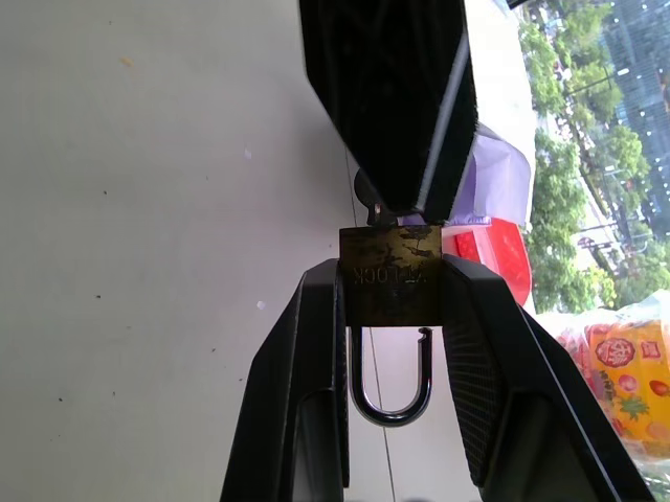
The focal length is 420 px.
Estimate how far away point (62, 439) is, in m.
0.167
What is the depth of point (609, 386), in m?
0.324
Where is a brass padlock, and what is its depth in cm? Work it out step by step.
Position in the image: (389, 264)
Edges: (391, 227), (391, 325)
Size in pixels = 325 - 227 = 98 px
True size ≈ 2.3 cm
Distance = focal length · true size / size in pixels = 420 · 2.3 / 98 = 9.9 cm
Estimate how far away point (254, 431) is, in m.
0.057
